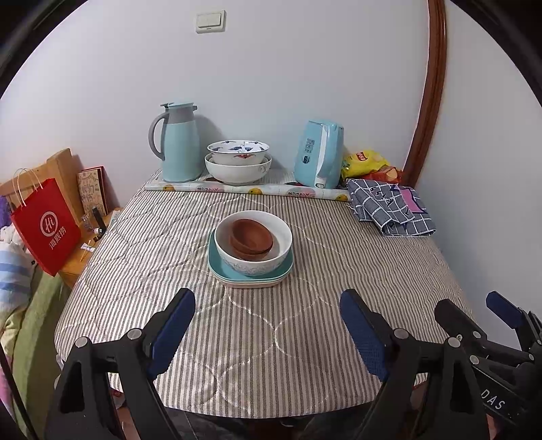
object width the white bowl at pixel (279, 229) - 11.8 cm
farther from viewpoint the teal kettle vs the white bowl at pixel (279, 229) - the teal kettle
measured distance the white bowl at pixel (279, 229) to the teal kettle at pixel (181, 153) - 38.7 cm
